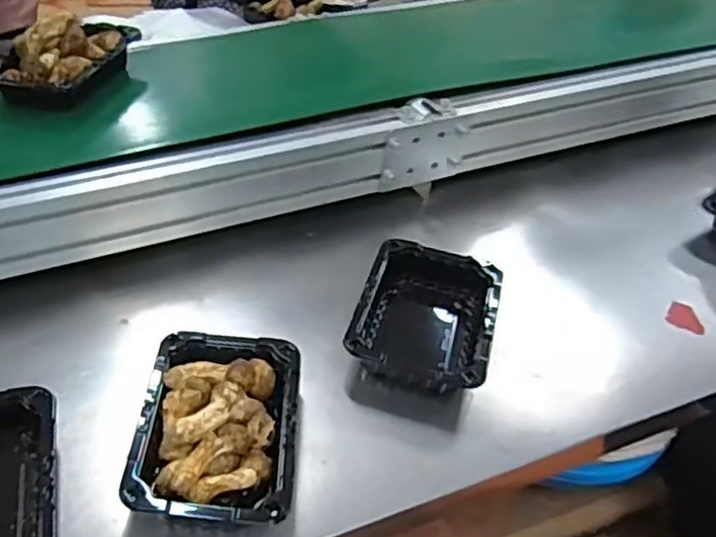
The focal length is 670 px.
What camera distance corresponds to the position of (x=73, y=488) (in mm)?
500

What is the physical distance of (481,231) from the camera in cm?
88.9

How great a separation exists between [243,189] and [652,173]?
1.925 ft

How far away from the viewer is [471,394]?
64.1 centimetres

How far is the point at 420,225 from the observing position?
871 mm

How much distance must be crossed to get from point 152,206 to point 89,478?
0.303m

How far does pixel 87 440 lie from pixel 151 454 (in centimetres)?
7.7

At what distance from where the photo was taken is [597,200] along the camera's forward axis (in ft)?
3.103

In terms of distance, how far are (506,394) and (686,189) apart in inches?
19.20

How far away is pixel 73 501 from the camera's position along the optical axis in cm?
49.2

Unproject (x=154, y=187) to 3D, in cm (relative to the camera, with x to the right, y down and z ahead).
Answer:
(-21.7, -8.4, 68.8)

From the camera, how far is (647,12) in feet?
6.462

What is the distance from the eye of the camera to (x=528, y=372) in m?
0.676

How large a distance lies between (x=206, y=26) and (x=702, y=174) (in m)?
0.799

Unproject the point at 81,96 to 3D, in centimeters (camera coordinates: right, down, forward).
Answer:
(-31.4, -19.3, 72.9)

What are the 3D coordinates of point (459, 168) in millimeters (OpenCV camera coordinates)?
(116, -120, 881)

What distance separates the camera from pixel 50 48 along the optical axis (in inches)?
30.11

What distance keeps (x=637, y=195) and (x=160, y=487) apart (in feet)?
2.406
